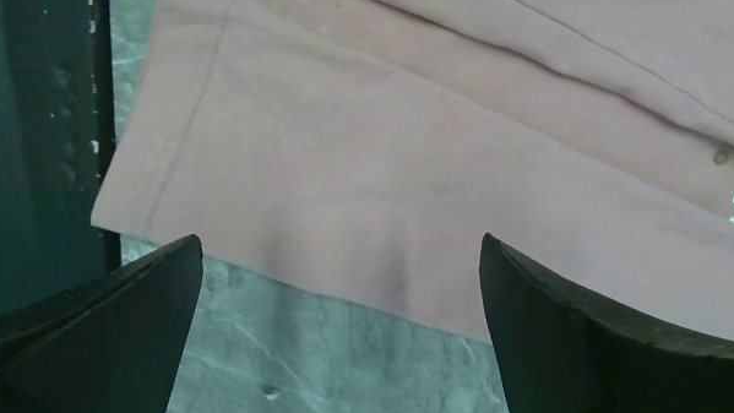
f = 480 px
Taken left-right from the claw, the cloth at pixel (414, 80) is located 32 millimetres right.
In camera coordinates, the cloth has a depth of 221 millimetres.
